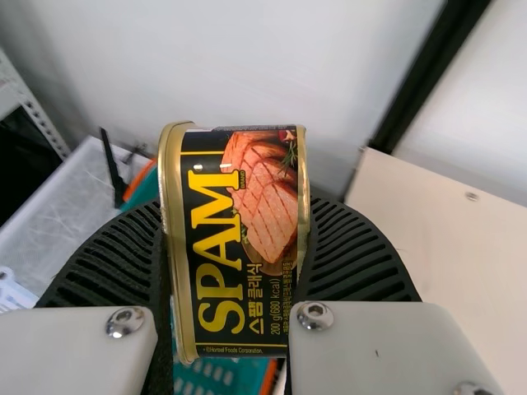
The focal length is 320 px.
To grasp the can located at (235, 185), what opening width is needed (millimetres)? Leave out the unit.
46
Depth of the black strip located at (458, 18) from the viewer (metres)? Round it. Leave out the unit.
0.33
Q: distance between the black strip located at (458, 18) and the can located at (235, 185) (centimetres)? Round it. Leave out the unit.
36
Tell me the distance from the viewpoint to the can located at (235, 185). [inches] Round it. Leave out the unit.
4
